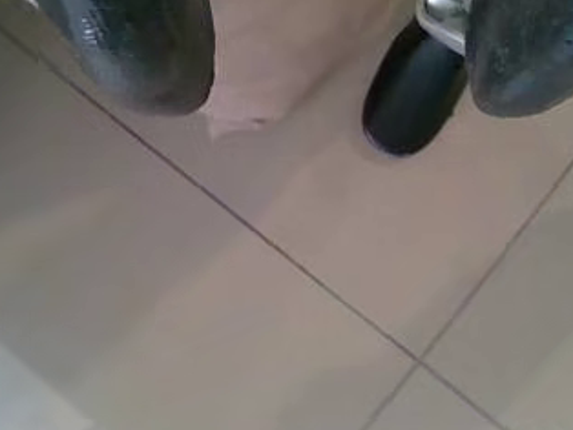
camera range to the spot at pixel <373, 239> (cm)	67.3
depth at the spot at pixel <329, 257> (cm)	68.3
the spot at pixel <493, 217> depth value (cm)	65.8
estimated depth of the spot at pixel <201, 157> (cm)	69.6
